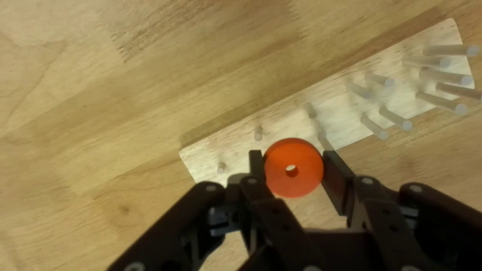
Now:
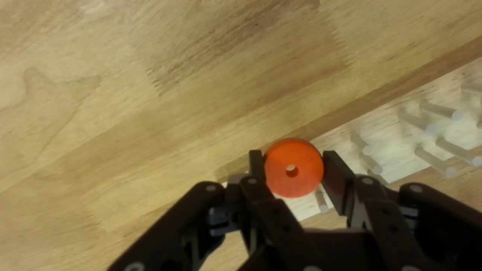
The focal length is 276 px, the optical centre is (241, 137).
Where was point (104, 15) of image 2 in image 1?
out of view
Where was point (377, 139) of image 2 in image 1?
[326, 108]
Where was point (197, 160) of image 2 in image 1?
[162, 126]
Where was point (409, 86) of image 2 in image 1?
[358, 58]
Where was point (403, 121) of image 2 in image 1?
[351, 91]
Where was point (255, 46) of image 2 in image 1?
[215, 15]
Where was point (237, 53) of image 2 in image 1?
[199, 22]
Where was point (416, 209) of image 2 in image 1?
on the gripper
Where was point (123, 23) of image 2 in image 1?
out of view
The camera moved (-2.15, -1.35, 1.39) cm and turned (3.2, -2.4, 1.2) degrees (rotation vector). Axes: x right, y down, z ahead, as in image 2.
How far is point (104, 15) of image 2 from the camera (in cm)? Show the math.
Match in image 1: out of view, so can't triangulate
Depth: about 20.0 cm
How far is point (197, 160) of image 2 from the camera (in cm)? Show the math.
Match in image 1: (162, 126)
Lens distortion: small
Without the rotation = (162, 126) rotated by (-3.2, 2.4, -1.2) degrees = (174, 143)
Shift in x = 174 - 197 = -23 px
Pixels from centre = 174 - 241 = -67 px
Depth = (focal length * move right - pixels from centre * move ahead) / shift = (276 * (-2.15) - (-67) * 1.39) / (-23) = (-593.4 - (-93.13)) / (-23) = -500.27 / (-23) = 21.8 cm
